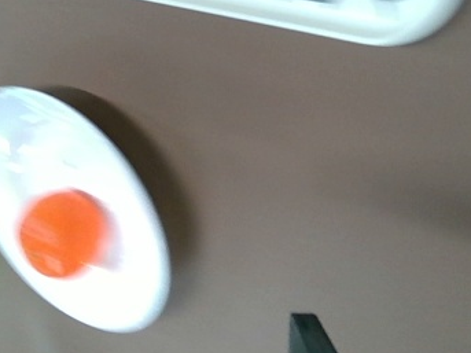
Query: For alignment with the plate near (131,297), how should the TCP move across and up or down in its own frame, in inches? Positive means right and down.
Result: (-0.8, 3.9)
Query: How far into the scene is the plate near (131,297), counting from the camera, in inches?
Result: 16.5
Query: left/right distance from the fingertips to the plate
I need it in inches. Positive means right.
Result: -0.8
